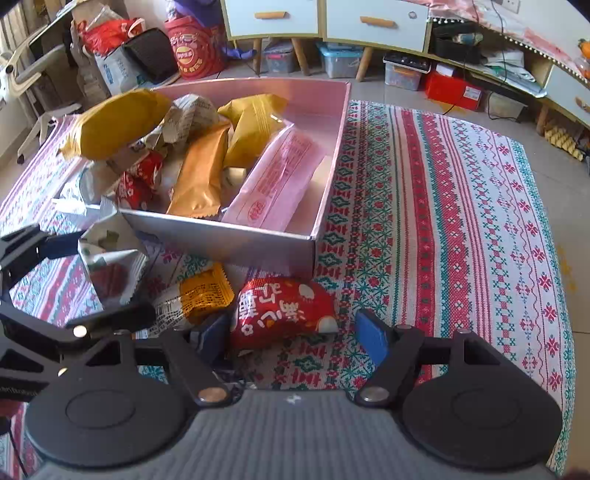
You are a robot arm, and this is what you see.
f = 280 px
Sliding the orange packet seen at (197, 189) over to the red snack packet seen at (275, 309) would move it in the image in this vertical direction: down.
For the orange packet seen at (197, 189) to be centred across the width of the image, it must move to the right.
